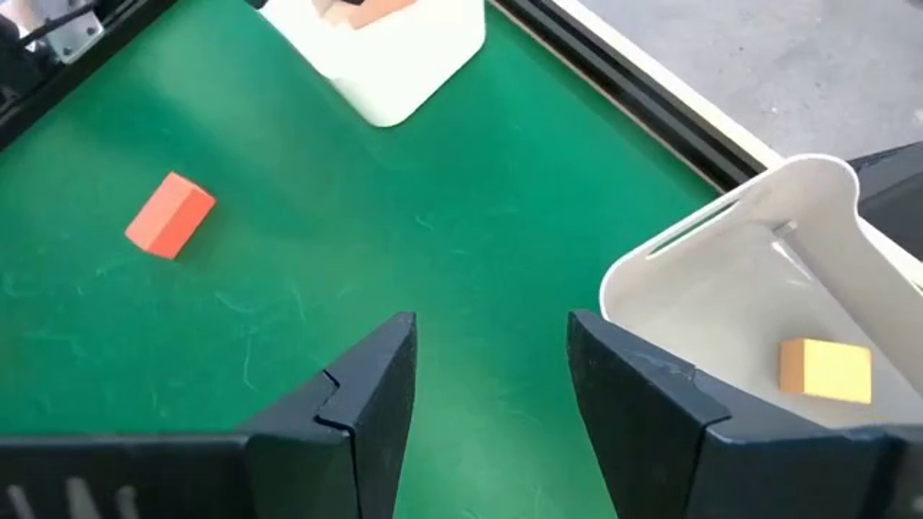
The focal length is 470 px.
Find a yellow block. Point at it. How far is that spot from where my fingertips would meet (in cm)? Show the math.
Where the fingertips would meet: pixel (503, 337), depth ≈ 10.9 cm
Yellow block: pixel (825, 366), depth ≈ 24.4 cm
Ahead = object depth - fingertip depth = 24.4 - 10.9 = 13.5 cm
Right of the fingertips ≈ 18.2 cm
Down from the fingertips ≈ 3.9 cm
Straight-line distance = sqrt(ahead^2 + right^2 + down^2) = sqrt(13.5^2 + 18.2^2 + 3.9^2) = 23.0 cm
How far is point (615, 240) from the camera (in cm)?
31.8
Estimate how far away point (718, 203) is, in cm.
23.2
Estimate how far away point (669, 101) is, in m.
0.32
